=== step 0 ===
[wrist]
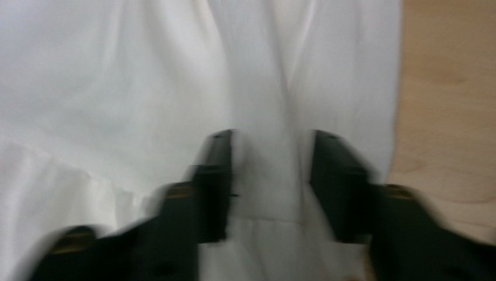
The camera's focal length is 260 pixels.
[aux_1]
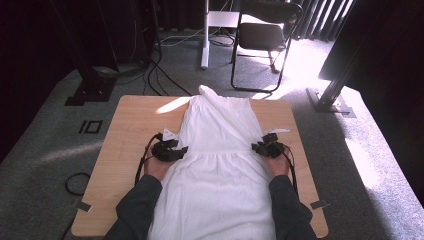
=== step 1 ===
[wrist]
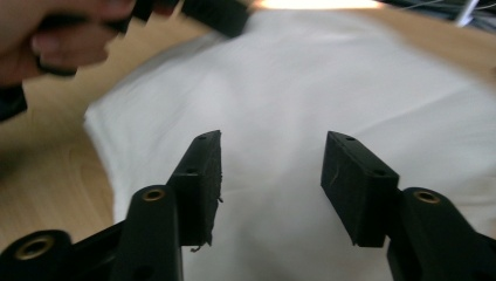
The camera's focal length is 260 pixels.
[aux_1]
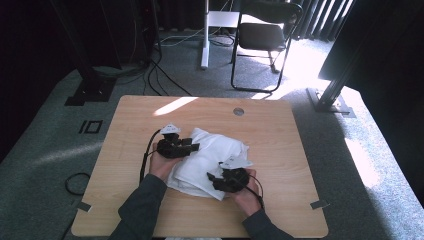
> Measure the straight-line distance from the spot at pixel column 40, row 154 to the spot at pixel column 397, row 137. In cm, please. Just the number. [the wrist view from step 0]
20.0
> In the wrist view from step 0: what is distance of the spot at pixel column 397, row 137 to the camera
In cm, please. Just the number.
13.1
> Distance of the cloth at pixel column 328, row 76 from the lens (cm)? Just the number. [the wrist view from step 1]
28.9
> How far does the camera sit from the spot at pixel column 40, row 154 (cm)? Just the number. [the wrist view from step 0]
14.8
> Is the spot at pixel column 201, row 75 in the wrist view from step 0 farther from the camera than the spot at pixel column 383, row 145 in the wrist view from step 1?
no
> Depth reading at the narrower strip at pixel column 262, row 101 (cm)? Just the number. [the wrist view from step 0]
14.0
